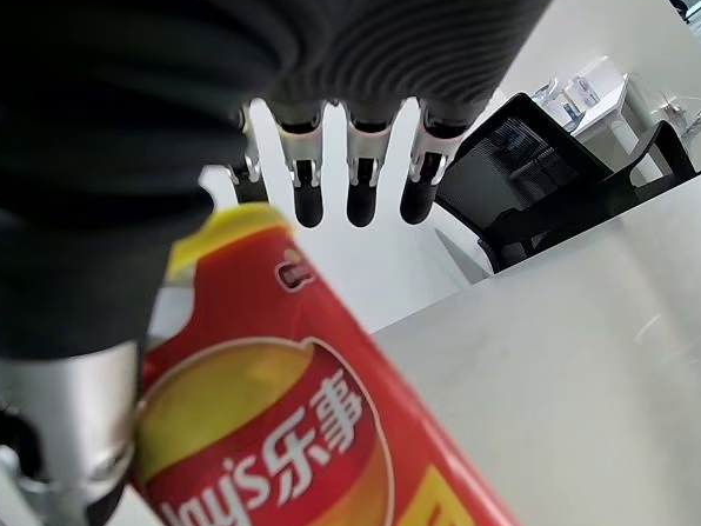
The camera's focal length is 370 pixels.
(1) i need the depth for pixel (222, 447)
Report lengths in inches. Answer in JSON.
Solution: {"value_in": 2.9}
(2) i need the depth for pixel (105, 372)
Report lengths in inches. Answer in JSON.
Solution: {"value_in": 2.3}
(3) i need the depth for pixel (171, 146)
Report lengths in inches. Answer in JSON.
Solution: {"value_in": 2.0}
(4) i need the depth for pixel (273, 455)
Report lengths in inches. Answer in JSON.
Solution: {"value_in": 2.9}
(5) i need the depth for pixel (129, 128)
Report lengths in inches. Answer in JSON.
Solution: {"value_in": 1.9}
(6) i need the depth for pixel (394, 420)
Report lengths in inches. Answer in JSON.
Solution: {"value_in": 2.9}
